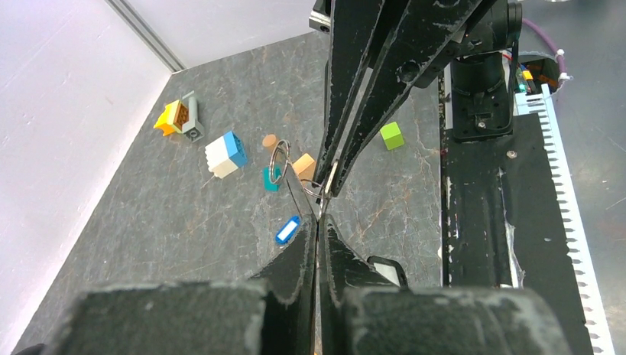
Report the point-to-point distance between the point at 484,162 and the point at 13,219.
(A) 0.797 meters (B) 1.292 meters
A
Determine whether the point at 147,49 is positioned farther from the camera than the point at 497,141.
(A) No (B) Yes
B
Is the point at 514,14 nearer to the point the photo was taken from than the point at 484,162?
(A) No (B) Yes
B
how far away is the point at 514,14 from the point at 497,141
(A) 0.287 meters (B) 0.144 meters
B
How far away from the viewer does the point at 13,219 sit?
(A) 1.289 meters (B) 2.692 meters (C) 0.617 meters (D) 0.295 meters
C
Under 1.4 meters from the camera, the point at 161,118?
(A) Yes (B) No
A
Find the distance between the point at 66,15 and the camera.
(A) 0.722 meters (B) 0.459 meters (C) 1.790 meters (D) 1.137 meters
A
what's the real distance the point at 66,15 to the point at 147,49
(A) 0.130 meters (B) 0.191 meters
B
